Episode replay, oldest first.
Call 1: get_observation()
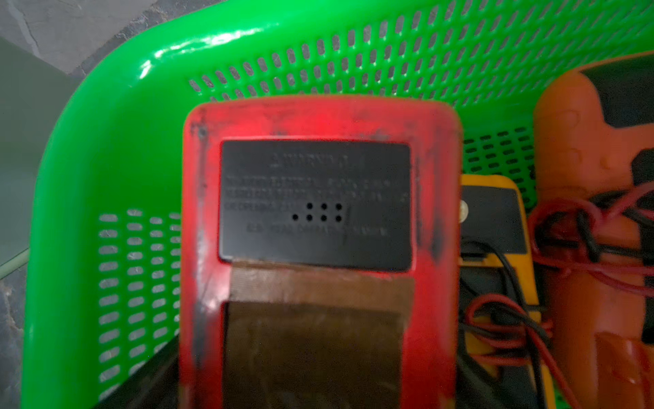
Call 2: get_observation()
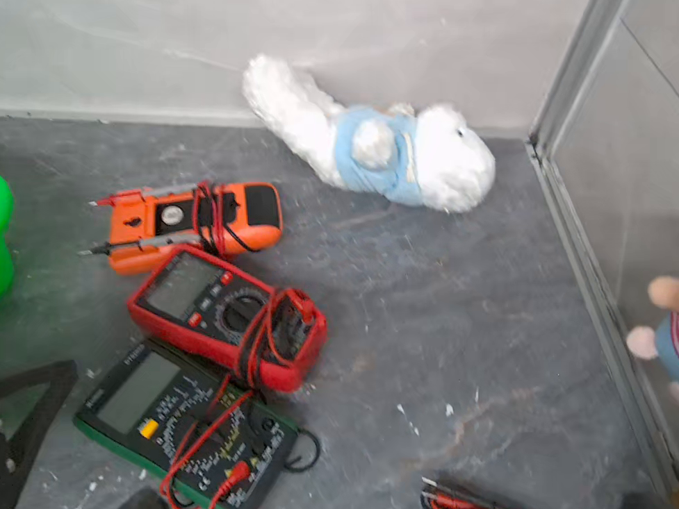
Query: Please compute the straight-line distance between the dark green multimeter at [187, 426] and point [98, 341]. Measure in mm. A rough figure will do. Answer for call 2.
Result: Just about 138 millimeters.
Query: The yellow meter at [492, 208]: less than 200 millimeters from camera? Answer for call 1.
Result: Yes.
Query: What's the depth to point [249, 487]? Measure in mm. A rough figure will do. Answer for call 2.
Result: Around 369 millimeters.
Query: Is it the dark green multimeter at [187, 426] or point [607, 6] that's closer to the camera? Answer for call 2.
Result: The dark green multimeter at [187, 426], it seems.
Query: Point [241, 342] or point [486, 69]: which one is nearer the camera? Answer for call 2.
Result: Point [241, 342] is closest.
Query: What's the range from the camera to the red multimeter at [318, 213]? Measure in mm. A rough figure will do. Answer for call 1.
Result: Approximately 56 millimeters.
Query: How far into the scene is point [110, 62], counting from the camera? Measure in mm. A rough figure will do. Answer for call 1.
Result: I'd estimate 103 millimeters.
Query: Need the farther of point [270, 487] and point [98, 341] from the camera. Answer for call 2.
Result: Point [98, 341] is more distant.
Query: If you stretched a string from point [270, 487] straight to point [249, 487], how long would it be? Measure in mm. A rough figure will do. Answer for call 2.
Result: They're about 27 millimeters apart.
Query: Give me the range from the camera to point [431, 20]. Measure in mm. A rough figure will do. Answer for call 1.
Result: Point [431, 20] sits about 103 millimeters away.
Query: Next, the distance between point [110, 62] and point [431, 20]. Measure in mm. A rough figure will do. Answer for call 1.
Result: Approximately 146 millimeters.
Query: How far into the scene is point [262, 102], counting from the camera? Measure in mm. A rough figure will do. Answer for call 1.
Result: Roughly 61 millimeters from the viewpoint.
